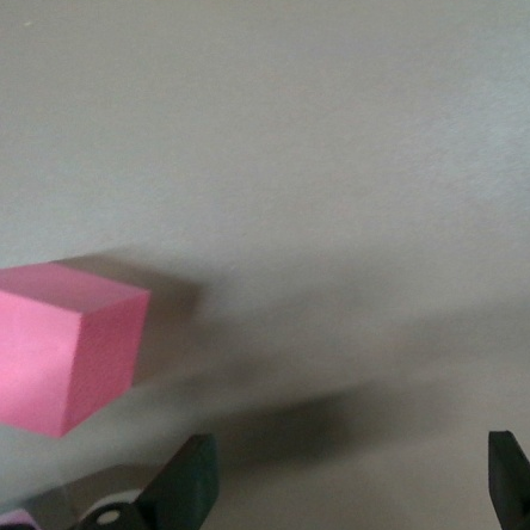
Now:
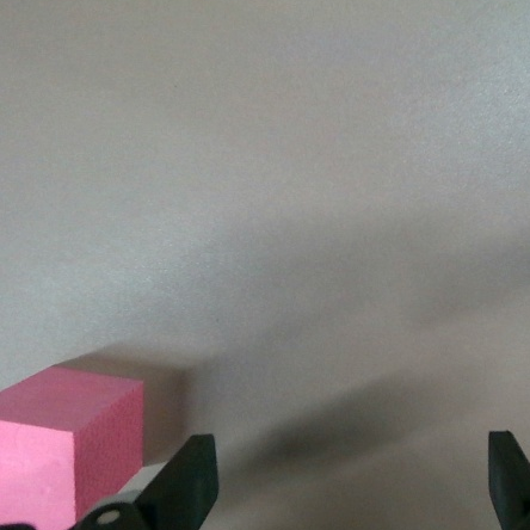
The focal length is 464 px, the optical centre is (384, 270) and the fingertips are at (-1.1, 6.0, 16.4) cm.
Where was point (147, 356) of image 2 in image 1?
[158, 264]
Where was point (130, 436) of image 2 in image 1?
[128, 346]
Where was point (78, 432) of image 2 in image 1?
[85, 316]
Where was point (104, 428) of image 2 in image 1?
[108, 326]
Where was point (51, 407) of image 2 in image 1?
[55, 292]
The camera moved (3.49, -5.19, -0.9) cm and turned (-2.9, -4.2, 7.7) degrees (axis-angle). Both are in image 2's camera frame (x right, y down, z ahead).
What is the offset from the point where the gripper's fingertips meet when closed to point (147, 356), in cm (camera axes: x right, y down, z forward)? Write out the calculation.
Match in image 1: (158, 264)
Lens distortion: small
Corrected for the turn = (158, 264) rotated by (2.9, 4.2, -7.7) degrees = (198, 268)
Disparity in y = 268 - 356 = -88 px
Pixels from centre = 268 - 270 = -2 px
Depth = (focal length · move down - pixels from centre · move ahead) / disparity = (464 · (-5.19) - (-2) · (-0.9)) / (-88) = (-2408.16 - 1.8) / (-88) = -2409.96 / (-88) = 27.4 cm
Right of the camera ≈ -14.2 cm
Down from the camera ≈ 5.1 cm
From the fingertips = (right, down, depth) - fingertips = (-14.2, 5.1, 27.4) - (-1.1, 6.0, 16.4) = (-13.1, -0.9, 11.0) cm
Between the fingers? no
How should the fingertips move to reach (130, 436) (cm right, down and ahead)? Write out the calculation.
Match in image 1: (128, 346)
Lens distortion: small
Corrected for the turn = (128, 346) rotated by (2.9, 4.2, -7.7) degrees = (183, 350)
Disparity in y = 350 - 436 = -86 px
Pixels from centre = 350 - 270 = 80 px
Depth = (focal length · move down - pixels from centre · move ahead) / disparity = (464 · (-5.19) - 80 · (-0.9)) / (-86) = (-2408.16 - (-72)) / (-86) = -2336.16 / (-86) = 27.2 cm
Right of the camera ≈ -15.1 cm
Down from the camera ≈ 9.9 cm
From the fingertips = (right, down, depth) - fingertips = (-15.1, 9.9, 27.2) - (-1.1, 6.0, 16.4) = (-14.0, 3.9, 10.8) cm
Between the fingers? no
